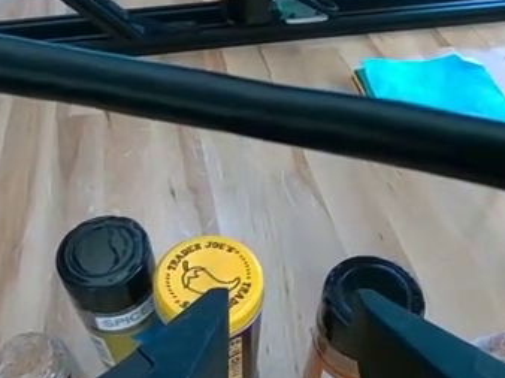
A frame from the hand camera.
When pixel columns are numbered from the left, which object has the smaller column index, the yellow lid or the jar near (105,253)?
The jar
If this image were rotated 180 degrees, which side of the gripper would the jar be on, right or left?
Right
